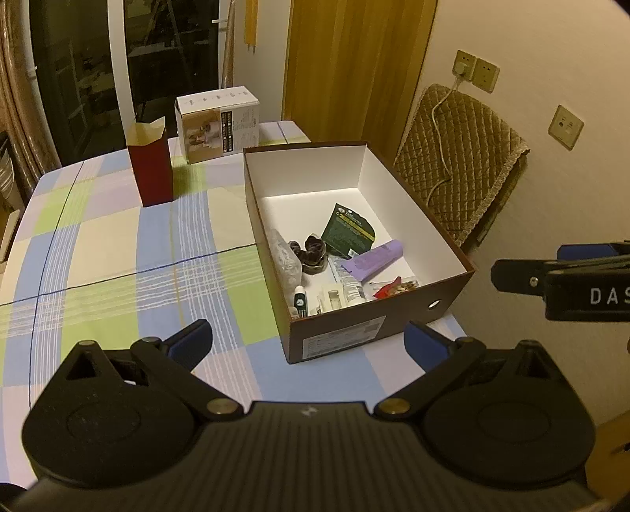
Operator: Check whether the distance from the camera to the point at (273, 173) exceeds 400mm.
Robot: yes
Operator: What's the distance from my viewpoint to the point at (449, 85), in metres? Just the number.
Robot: 0.774
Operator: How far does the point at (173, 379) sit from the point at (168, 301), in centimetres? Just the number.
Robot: 37.8
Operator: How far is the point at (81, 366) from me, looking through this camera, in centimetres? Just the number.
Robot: 6.7
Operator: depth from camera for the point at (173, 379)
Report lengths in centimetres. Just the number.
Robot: 6.8
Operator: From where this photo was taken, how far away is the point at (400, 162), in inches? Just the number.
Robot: 39.5
